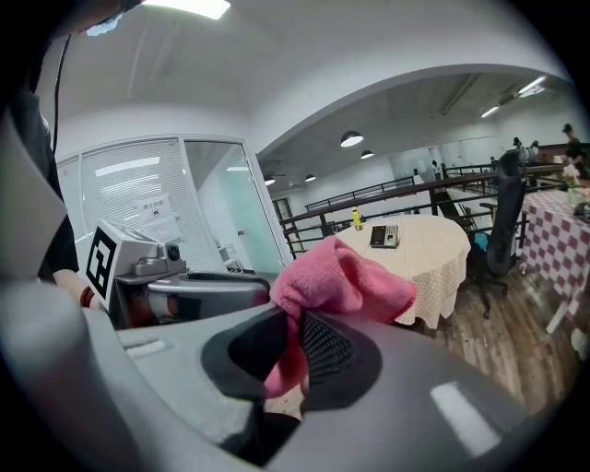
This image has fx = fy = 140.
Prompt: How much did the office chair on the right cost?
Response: Can't tell from the photo.

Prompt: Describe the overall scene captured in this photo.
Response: A gripper fitted with dark ribbed pads is in the foreground of a bright indoor room, with a pink fabric item between its jaws. Behind it are tables with coverings, a dark office chair, metal railings and a glass-fronted area with blinds. A second device carrying a black-and-white square marker is at the left, near a person.

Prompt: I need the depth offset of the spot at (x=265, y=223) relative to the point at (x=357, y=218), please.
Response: 1.00 m.

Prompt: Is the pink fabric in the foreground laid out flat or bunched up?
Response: The pink fabric is bunched up.

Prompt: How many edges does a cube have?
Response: Twelve edges

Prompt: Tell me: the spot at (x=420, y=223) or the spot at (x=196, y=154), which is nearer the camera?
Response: The spot at (x=420, y=223).

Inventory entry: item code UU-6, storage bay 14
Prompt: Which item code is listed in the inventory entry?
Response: The item code listed is UU-6.

